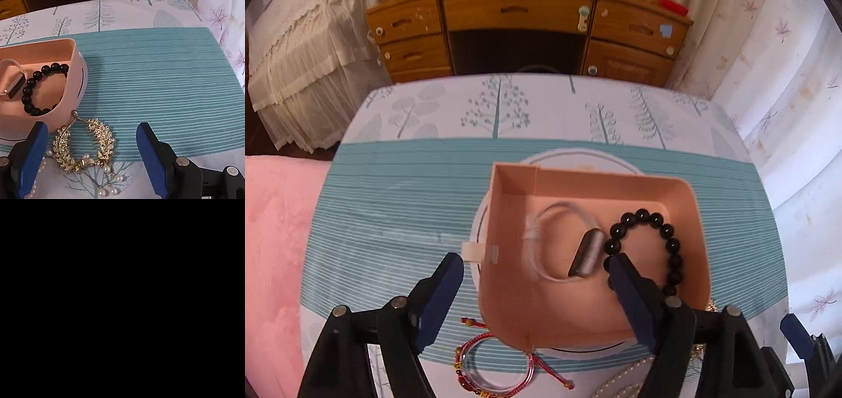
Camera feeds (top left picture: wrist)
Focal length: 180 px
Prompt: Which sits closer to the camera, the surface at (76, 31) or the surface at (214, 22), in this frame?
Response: surface at (76, 31)

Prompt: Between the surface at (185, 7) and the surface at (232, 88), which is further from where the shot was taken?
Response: surface at (185, 7)

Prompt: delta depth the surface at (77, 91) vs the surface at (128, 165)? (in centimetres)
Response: 4.0

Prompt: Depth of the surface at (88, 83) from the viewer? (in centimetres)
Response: 25.1

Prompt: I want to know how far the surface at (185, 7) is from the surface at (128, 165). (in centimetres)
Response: 34.6

